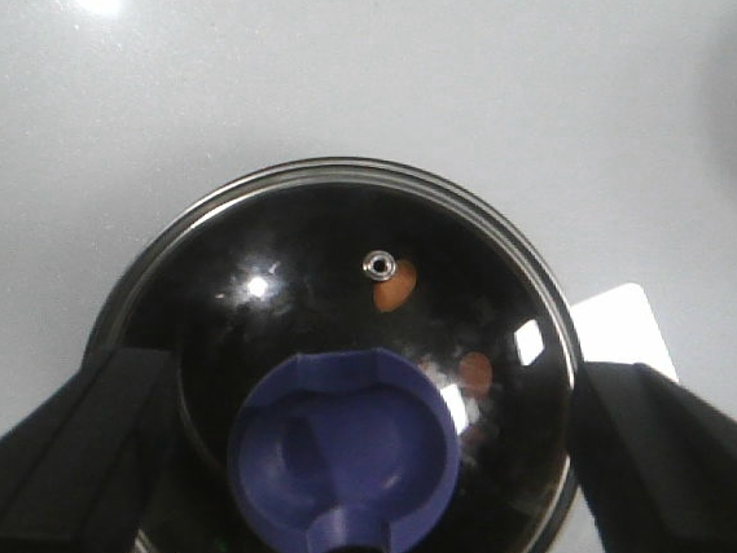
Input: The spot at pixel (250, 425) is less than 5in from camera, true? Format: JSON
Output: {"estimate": false}
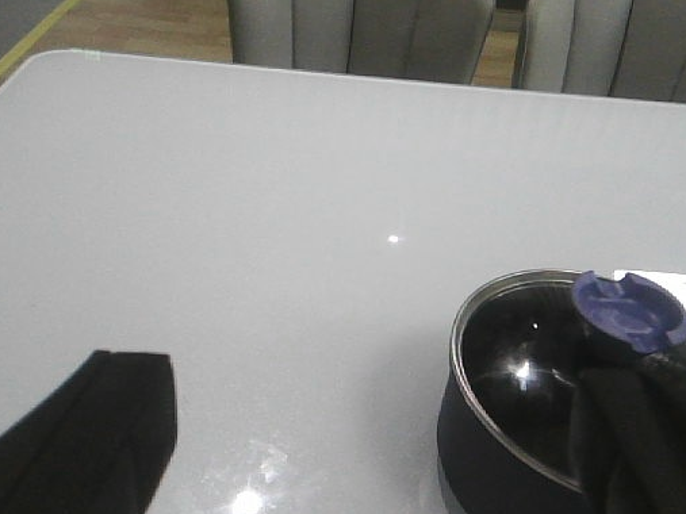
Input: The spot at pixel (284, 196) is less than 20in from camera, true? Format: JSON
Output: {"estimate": false}
